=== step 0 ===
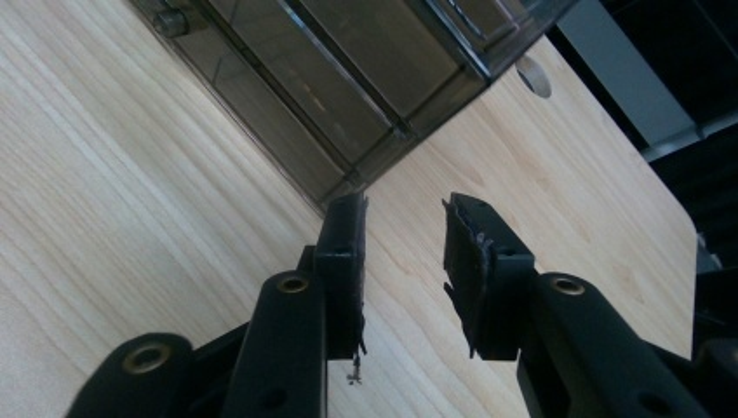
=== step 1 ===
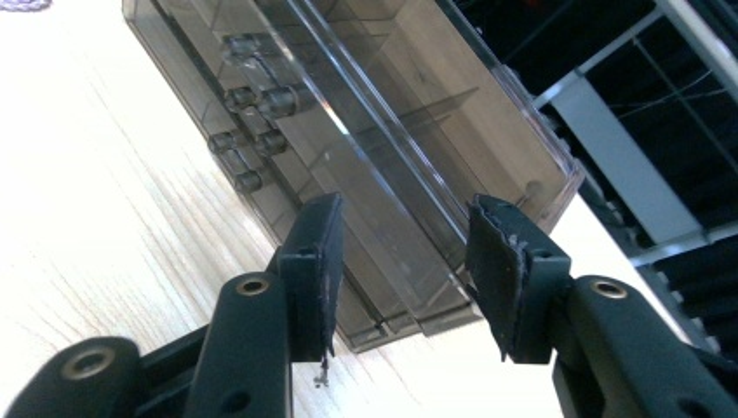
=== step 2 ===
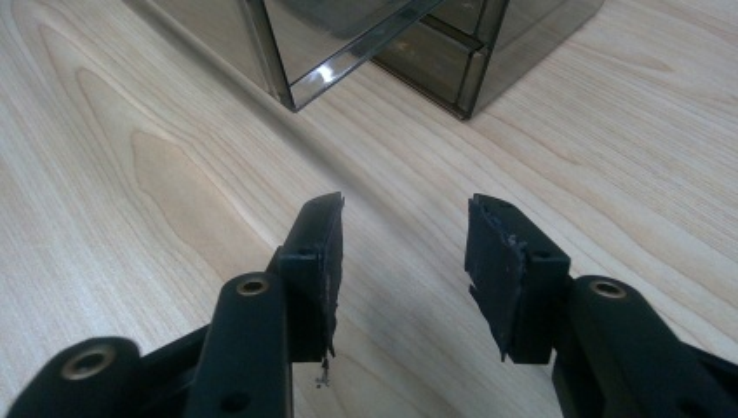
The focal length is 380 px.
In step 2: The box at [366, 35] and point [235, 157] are 9.0 cm apart.
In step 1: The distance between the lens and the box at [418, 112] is 24.5 cm.
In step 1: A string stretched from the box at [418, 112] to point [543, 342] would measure 19.1 cm.
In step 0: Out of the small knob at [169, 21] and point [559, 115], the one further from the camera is point [559, 115].
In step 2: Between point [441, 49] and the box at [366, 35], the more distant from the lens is point [441, 49].
